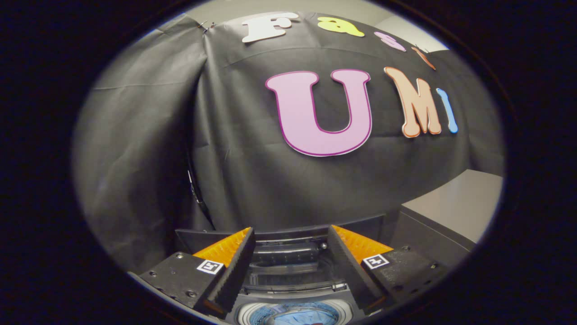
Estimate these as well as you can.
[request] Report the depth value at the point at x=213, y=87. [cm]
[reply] 33.0 centimeters
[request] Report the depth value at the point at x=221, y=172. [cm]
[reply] 35.9 centimeters
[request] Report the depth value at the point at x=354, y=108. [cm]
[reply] 33.3 centimeters
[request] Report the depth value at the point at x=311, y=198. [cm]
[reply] 36.9 centimeters
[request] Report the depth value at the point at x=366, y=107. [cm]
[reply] 33.1 centimeters
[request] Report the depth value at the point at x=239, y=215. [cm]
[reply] 37.7 centimeters
